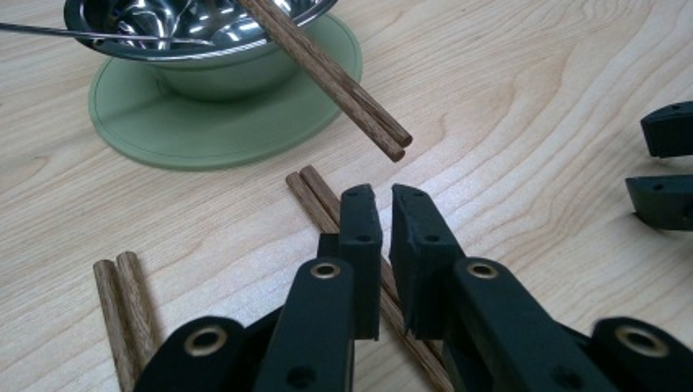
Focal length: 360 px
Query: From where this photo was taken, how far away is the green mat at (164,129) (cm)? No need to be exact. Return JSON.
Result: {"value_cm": 18}
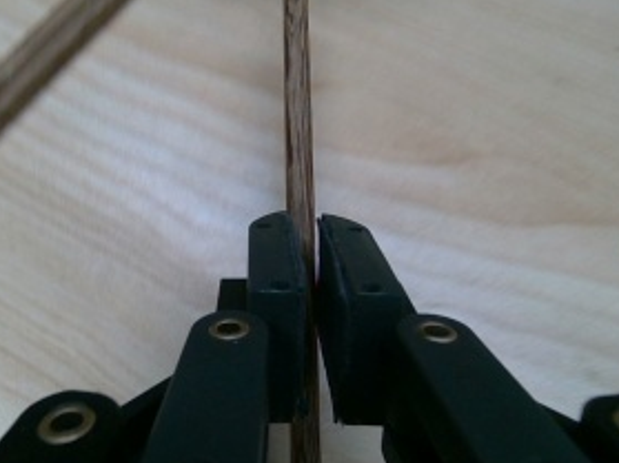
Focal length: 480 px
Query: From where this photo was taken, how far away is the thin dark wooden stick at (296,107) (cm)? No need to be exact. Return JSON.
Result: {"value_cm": 12}
